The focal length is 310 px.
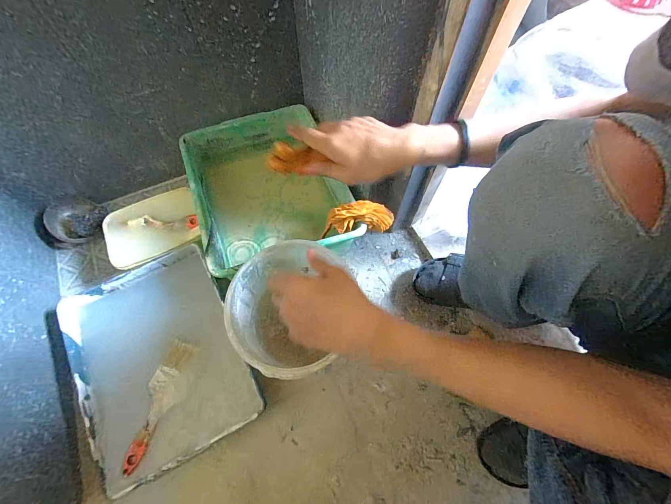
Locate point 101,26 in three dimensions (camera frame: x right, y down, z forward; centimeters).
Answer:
(-38.7, -37.1, 50.7)

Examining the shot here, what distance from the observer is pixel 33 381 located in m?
0.530

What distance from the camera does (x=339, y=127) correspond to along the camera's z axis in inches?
15.76

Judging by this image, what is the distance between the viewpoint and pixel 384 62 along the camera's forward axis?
393mm

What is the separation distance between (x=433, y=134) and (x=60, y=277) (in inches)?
32.66

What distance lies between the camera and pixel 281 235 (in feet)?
2.319

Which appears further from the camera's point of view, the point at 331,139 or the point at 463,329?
the point at 463,329

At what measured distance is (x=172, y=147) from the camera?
73.7 centimetres

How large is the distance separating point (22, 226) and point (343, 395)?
761 millimetres

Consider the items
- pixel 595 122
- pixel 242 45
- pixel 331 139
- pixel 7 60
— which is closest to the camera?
pixel 595 122

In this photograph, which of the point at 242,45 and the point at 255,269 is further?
the point at 242,45

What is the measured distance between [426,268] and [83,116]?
75.4cm

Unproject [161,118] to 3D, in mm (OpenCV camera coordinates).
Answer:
(-380, -291, 670)

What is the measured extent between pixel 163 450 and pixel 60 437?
0.196m

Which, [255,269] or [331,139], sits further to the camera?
[255,269]

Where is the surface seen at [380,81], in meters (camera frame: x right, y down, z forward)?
(0.061, -0.231, 0.418)

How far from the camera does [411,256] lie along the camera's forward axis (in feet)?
2.350

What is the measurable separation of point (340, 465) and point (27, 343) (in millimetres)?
604

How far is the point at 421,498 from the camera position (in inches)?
20.68

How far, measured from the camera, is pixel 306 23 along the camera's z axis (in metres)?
0.585

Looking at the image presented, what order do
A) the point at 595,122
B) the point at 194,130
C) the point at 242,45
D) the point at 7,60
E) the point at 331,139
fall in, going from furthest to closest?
the point at 194,130 > the point at 242,45 > the point at 7,60 > the point at 331,139 > the point at 595,122

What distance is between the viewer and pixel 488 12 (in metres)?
0.325

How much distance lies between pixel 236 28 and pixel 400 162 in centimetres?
47.3
